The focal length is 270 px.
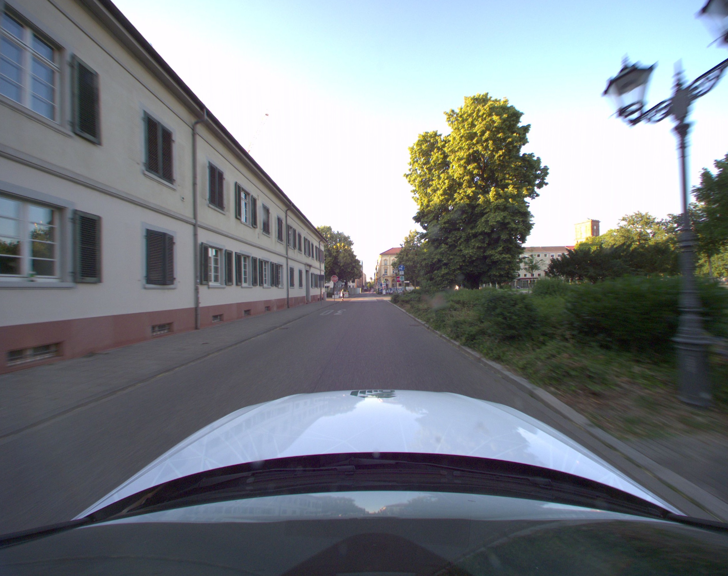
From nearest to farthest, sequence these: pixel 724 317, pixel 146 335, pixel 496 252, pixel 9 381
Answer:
pixel 724 317
pixel 9 381
pixel 146 335
pixel 496 252

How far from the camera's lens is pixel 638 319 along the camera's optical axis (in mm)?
3898

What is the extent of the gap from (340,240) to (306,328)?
46.9 metres

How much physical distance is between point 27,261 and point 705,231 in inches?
941

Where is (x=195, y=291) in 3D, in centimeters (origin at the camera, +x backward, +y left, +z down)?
(-1036, 662, 20)

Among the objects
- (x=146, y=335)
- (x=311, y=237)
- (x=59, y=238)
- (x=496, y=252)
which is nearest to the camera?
(x=59, y=238)

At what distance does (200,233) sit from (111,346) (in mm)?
5264

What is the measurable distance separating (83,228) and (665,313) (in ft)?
36.1

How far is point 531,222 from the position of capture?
963 inches

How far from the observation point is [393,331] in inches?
398

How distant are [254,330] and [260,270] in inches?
258

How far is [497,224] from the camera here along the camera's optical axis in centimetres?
2263

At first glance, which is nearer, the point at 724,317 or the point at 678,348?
the point at 678,348

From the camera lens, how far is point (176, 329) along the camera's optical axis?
9.24 metres

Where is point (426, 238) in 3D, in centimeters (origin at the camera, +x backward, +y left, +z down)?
(-2803, -591, -485)

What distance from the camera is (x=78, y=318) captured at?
620cm

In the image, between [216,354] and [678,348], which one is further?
[216,354]

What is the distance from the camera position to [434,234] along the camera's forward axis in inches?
1021

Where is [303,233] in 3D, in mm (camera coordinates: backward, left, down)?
(-27512, 6618, -5276)

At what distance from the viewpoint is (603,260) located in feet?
87.9

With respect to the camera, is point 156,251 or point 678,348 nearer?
point 678,348

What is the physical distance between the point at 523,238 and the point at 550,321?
21802 mm

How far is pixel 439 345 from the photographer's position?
751 centimetres
